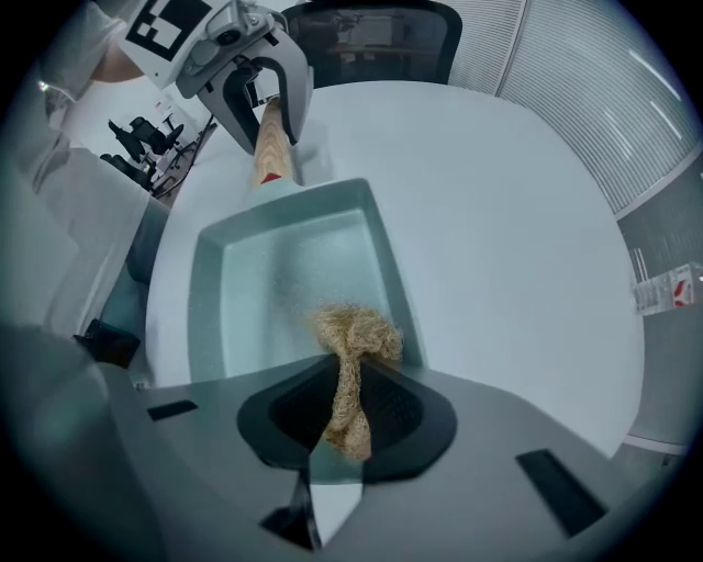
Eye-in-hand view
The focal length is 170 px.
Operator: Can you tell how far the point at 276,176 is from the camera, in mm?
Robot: About 109 mm
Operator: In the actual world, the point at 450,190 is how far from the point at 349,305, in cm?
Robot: About 14.1 cm
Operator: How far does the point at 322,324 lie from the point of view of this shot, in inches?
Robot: About 4.7 in
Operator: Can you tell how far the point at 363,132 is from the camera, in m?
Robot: About 0.165 m
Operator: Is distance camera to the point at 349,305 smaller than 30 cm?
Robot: Yes
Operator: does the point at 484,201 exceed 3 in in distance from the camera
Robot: Yes
